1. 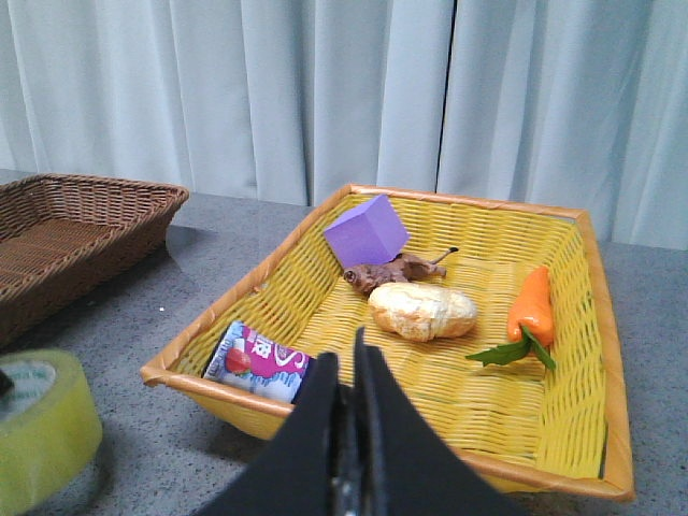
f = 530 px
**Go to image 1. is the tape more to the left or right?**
Left.

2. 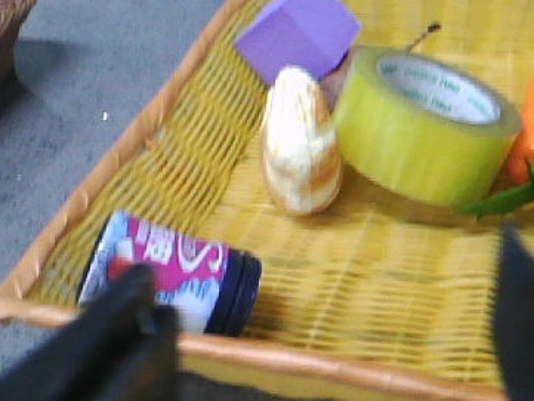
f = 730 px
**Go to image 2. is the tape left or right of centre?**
Right.

